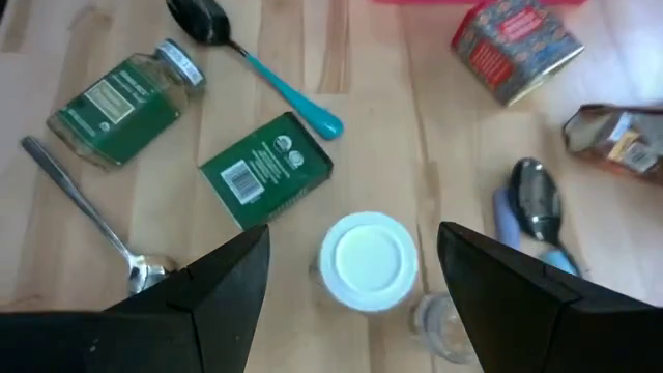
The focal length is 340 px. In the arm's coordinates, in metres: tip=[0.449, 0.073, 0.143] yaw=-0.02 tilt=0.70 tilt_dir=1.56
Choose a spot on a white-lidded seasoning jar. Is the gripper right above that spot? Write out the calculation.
White-lidded seasoning jar: pixel (369, 258)
Going straight down, the gripper lands at: (354, 260)
Gap right in the image ≈ 0.007 m
Gap up in the image ≈ 0.001 m
Image right, in the arm's axes = (cos(yaw), sin(yaw)) = (cos(-0.02), sin(-0.02)) = (1.000, -0.020)
Image up, in the arm's axes = (-sin(yaw), cos(yaw)) = (0.020, 1.000)
Move = gap right × image right + gap up × image up = 0.007 × (1.000, -0.020) + 0.001 × (0.020, 1.000) = (0.007, 0.001) m
Goal = tip + move = (0.449, 0.073) + (0.007, 0.001) = (0.456, 0.074) m
Distance to move = √(0.007² + 0.001²) = 0.007 m
Lined up (within 0.02 m)? 0.007 < 0.02, so yes
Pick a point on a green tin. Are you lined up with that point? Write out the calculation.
Green tin: pixel (267, 169)
Going straight down, the gripper lands at: (354, 260)
Gap right in the image ≈ -0.056 m
Gap up in the image ≈ 0.073 m
Image right, in the arm's axes = (cos(yaw), sin(yaw)) = (cos(-0.02), sin(-0.02)) = (1.000, -0.020)
Image up, in the arm's axes = (-sin(yaw), cos(yaw)) = (0.020, 1.000)
Move = gap right × image right + gap up × image up = -0.056 × (1.000, -0.020) + 0.073 × (0.020, 1.000) = (-0.055, 0.074) m
Goal = tip + move = (0.449, 0.073) + (-0.055, 0.074) = (0.394, 0.147) m
Distance to move = √((-0.055)² + 0.074²) = 0.092 m
Lined up (within 0.02 m)? 0.092 ≥ 0.02, so no
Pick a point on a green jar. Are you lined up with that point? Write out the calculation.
Green jar: pixel (131, 98)
Going straight down, the gripper lands at: (354, 260)
Gap right in the image ≈ -0.154 m
Gap up in the image ≈ 0.118 m
Image right, in the arm's axes = (cos(yaw), sin(yaw)) = (cos(-0.02), sin(-0.02)) = (1.000, -0.020)
Image up, in the arm's axes = (-sin(yaw), cos(yaw)) = (0.020, 1.000)
Move = gap right × image right + gap up × image up = -0.154 × (1.000, -0.020) + 0.118 × (0.020, 1.000) = (-0.152, 0.121) m
Goal = tip + move = (0.449, 0.073) + (-0.152, 0.121) = (0.297, 0.194) m
Distance to move = √((-0.152)² + 0.121²) = 0.194 m
Lined up (within 0.02 m)? 0.194 ≥ 0.02, so no
